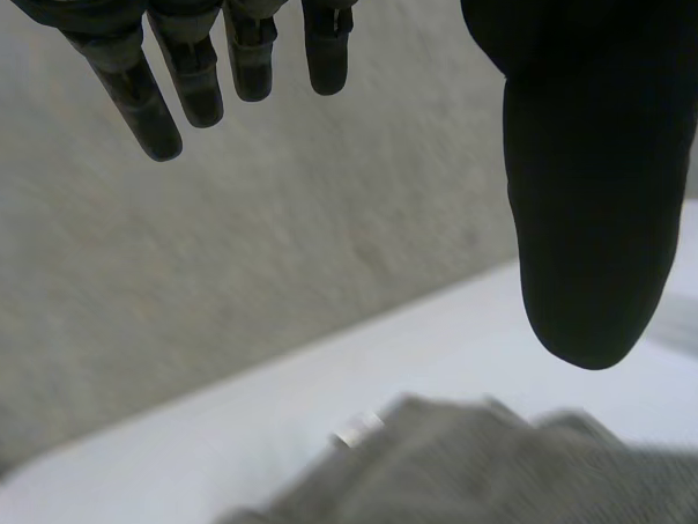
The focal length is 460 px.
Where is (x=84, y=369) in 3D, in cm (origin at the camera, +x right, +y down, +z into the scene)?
(-36.5, 14.9, 61.7)

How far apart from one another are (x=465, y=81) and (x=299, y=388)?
1.743ft

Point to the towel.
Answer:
(482, 477)

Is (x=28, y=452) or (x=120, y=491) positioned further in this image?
(x=28, y=452)

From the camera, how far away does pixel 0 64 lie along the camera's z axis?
521 mm

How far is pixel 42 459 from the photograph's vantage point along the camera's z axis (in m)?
0.562

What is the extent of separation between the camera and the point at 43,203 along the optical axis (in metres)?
0.562

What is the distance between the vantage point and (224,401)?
583 mm

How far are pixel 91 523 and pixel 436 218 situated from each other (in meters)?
0.605

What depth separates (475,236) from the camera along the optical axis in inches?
31.07

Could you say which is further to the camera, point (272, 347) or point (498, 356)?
point (272, 347)

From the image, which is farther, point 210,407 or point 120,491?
point 210,407

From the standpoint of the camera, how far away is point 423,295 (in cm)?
73.2

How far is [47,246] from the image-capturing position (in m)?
0.573

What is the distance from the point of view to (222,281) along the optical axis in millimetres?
657

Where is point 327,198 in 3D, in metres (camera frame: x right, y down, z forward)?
(-0.032, -0.096, 0.686)

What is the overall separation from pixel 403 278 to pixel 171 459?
434 millimetres

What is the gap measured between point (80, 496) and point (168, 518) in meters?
0.135
